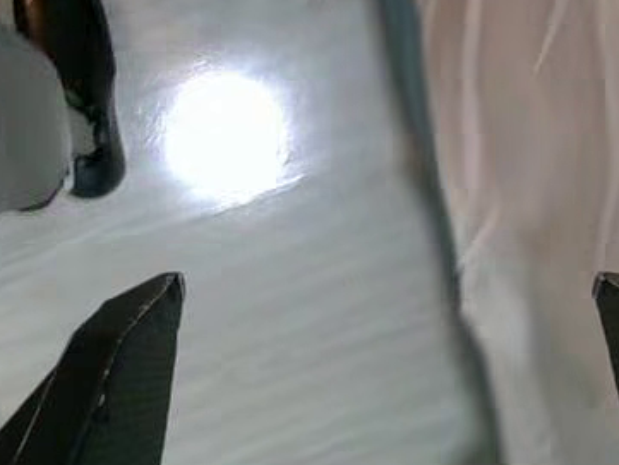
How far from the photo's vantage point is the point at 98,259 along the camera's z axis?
65.5 centimetres

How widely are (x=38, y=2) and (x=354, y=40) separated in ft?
0.87

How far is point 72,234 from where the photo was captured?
2.125 feet

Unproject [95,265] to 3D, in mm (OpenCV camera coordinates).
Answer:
(-200, 30, 656)

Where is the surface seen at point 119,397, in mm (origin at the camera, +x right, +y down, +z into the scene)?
(-22, 19, 83)

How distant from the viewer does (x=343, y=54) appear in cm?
61.0

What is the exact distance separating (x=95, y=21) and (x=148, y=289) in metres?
0.54

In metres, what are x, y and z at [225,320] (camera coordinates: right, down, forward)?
(-0.079, 0.082, 0.659)

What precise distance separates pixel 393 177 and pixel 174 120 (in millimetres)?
206

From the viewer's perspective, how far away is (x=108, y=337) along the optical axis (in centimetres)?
8.6

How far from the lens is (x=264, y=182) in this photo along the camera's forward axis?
0.63 m

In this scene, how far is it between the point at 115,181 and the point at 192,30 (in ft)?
0.53

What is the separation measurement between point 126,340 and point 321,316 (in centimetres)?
59.8

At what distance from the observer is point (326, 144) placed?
626mm

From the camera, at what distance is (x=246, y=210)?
25.44 inches

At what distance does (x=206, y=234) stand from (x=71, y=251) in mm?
126

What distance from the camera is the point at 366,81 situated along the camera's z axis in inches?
24.43

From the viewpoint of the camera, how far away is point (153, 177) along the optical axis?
2.073ft
